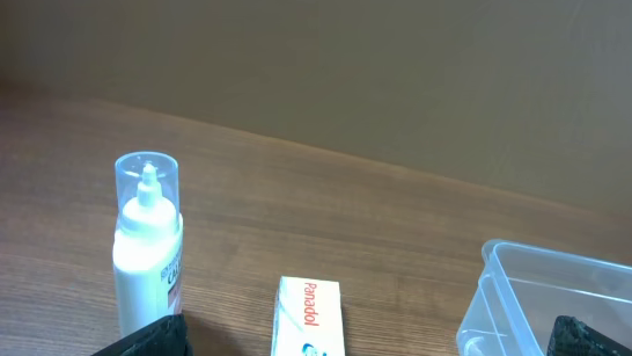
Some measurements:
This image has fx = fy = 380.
Question: How far are the pincers' tips from the bottle seen at column 147, row 239?
a) 8 cm b) 2 cm c) 16 cm d) 4 cm
Answer: c)

